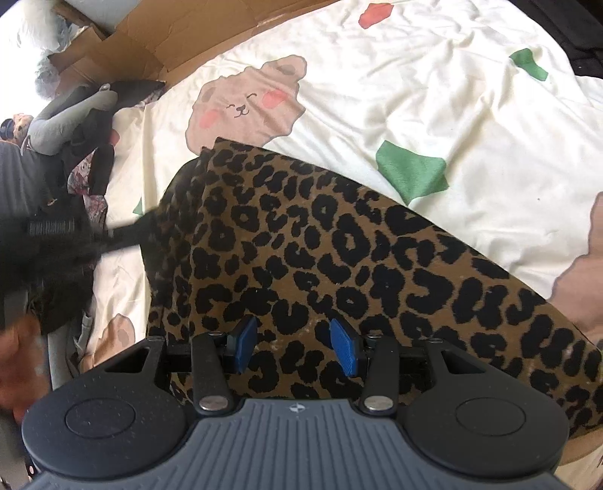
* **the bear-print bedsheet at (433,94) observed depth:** 21.9 cm
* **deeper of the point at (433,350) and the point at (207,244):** The point at (207,244)
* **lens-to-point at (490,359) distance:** 12.0 cm
